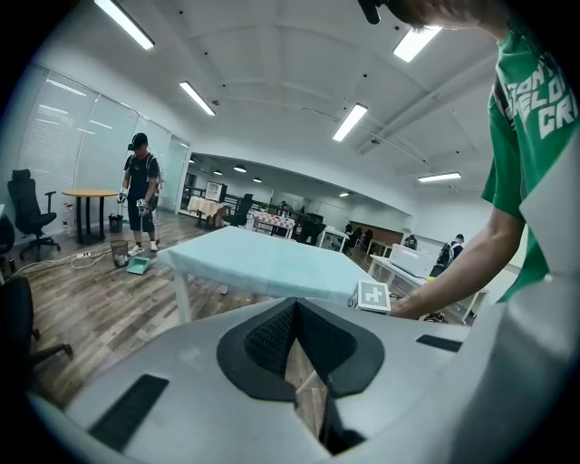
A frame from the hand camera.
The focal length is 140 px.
depth reading for the spot at <314, 164>: 3.7 metres
depth reading for the spot at <395, 193>: 4.0 metres
depth reading for the spot at <314, 189>: 4.9 metres
depth reading for the spot at <412, 200>: 4.0 metres
depth reading for the spot at <395, 279>: 3.0 metres
depth reading for the spot at <302, 280>: 0.6 metres
sensor-to-spot at <396, 302> distance: 0.2 metres
d(the spot at <412, 200>, the spot at <395, 193>): 0.9 metres
